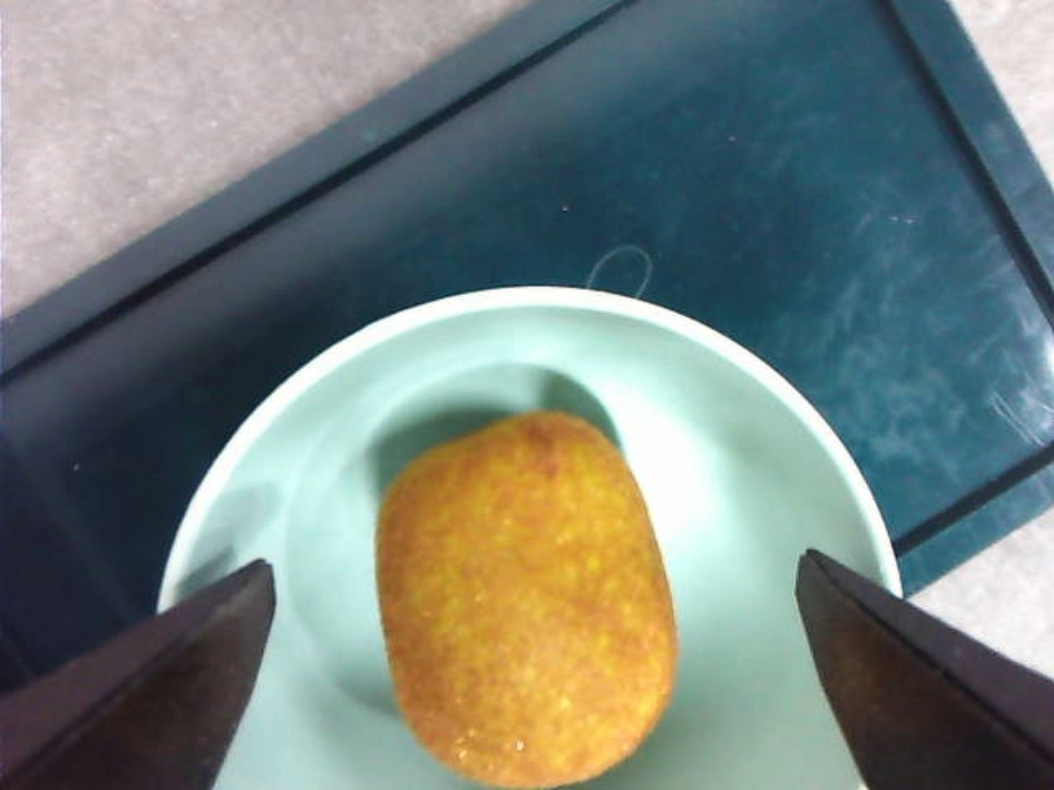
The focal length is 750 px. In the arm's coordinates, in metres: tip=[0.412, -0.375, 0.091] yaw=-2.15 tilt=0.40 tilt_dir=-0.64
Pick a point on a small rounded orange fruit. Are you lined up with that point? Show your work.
Small rounded orange fruit: pixel (524, 591)
Where the gripper would land: (544, 566)
Gap right in the image ≈ -0.003 m
Gap up in the image ≈ -0.004 m
Image right, in the arm's axes = (cos(yaw), sin(yaw)) = (cos(-2.15), sin(-2.15)) = (-0.547, -0.837)
Image up, in the arm's axes = (-sin(yaw), cos(yaw)) = (0.837, -0.547)
Move = gap right · image right + gap up · image up = -0.003 · (-0.547, -0.837) + (-0.004) · (0.837, -0.547) = (-0.002, 0.005) m
Target = tip + move = (0.412, -0.375) + (-0.002, 0.005) = (0.410, -0.370) m
Distance to move = √((-0.002)² + 0.005²) = 0.005 m
Lined up (within 0.02 m)? 0.005 < 0.02, so yes
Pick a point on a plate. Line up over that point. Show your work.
Plate: pixel (748, 481)
Where the gripper would land: (544, 566)
Gap right in the image ≈ 0.045 m
Gap up in the image ≈ 0.013 m
Image right, in the arm's axes = (cos(yaw), sin(yaw)) = (cos(-2.15), sin(-2.15)) = (-0.547, -0.837)
Image up, in the arm's axes = (-sin(yaw), cos(yaw)) = (0.837, -0.547)
Move = gap right · image right + gap up · image up = 0.045 · (-0.547, -0.837) + 0.013 · (0.837, -0.547) = (-0.014, -0.045) m
Target = tip + move = (0.412, -0.375) + (-0.014, -0.045) = (0.398, -0.420) m
Distance to move = √((-0.014)² + (-0.045)²) = 0.047 m
Lined up to begin with (within 0.02 m)? 0.047 ≥ 0.02, so no
